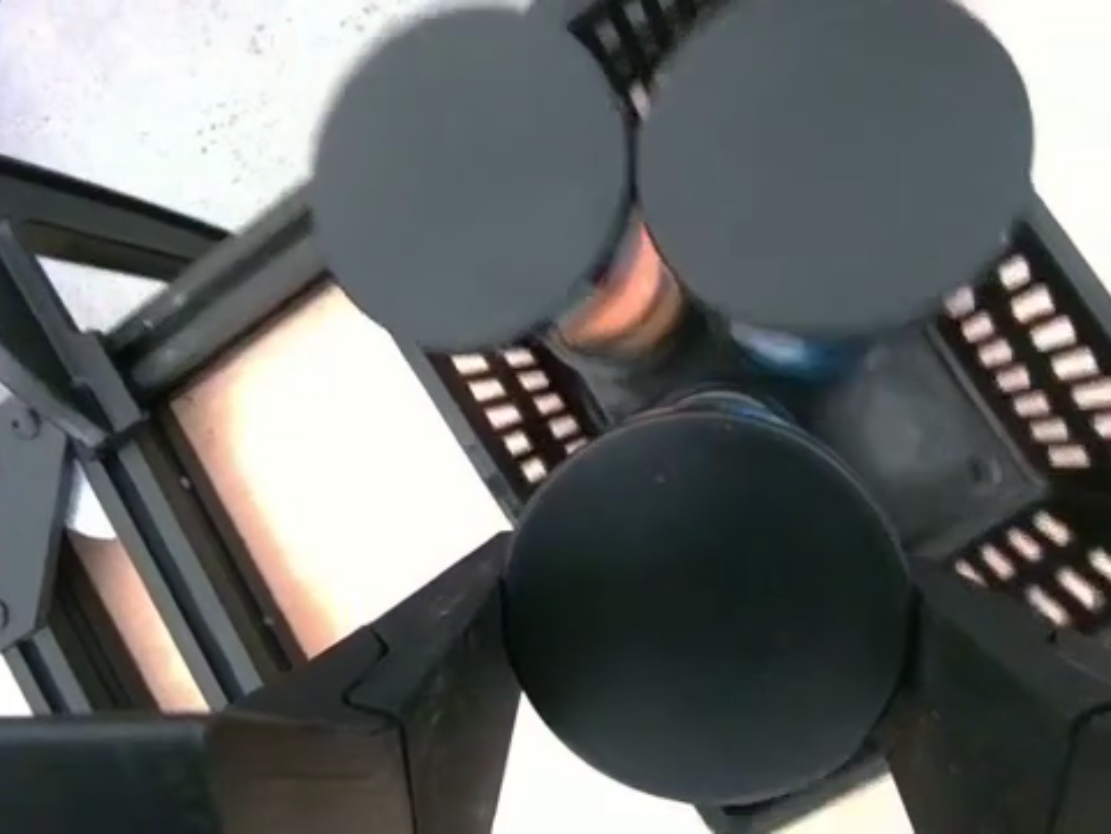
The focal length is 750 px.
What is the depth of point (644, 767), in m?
0.086
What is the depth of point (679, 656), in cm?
8.5
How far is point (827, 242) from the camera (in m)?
0.081
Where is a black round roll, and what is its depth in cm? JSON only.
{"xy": [832, 174], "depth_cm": 8.1}
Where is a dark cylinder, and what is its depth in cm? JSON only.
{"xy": [709, 594], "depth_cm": 8.4}
